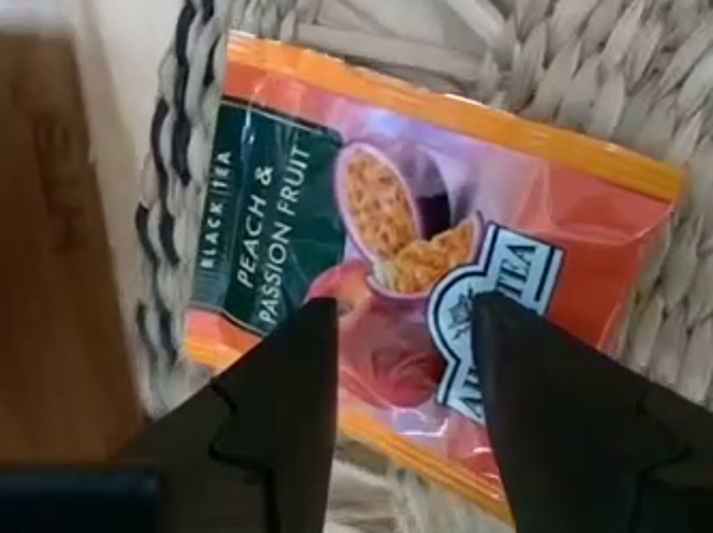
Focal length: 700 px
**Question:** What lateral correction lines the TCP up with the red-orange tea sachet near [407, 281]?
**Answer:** About 0.1 centimeters left, I think.

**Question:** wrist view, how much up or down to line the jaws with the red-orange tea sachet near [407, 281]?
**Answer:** Jog 0.9 centimeters up.

